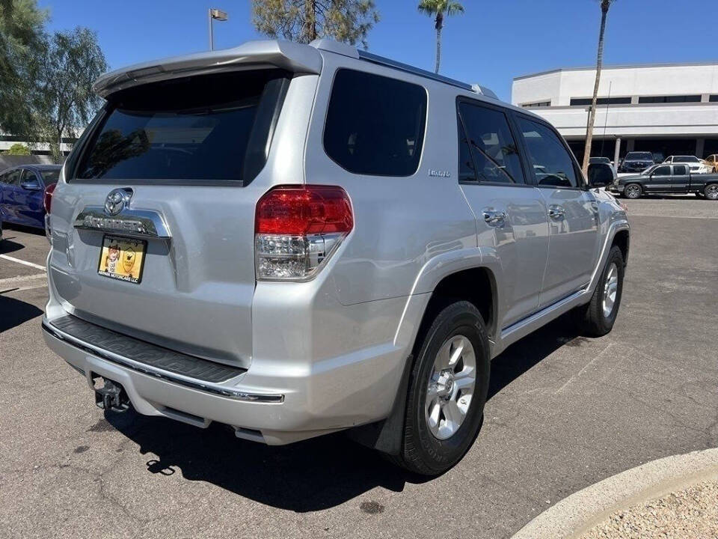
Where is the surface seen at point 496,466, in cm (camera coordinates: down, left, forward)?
(107, -75, 318)

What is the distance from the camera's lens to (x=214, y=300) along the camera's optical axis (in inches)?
91.8

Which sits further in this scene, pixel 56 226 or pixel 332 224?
pixel 56 226

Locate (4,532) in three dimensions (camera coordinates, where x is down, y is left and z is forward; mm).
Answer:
(1159, 1564, 2572)

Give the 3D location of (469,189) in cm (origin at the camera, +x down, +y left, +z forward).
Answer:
(-43, -60, 315)

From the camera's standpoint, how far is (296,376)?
2.21 m

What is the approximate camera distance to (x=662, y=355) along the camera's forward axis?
511 centimetres

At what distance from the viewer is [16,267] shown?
8766 millimetres

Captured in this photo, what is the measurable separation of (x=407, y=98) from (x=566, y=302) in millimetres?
2447

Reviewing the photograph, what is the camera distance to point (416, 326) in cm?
262

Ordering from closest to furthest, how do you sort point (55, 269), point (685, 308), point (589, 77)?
1. point (55, 269)
2. point (685, 308)
3. point (589, 77)

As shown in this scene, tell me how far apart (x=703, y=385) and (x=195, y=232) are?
3.96 m

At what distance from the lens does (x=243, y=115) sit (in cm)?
246

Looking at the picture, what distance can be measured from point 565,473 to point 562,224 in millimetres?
1848

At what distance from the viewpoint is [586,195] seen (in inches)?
192

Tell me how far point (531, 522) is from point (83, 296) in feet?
7.98

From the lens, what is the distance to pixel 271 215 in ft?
7.26

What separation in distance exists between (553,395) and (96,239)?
10.4ft

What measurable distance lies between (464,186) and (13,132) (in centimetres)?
2809

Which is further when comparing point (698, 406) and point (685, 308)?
point (685, 308)

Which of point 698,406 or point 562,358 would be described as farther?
point 562,358

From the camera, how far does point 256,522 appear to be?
267cm

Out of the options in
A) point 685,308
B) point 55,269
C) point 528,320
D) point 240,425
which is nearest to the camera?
point 240,425
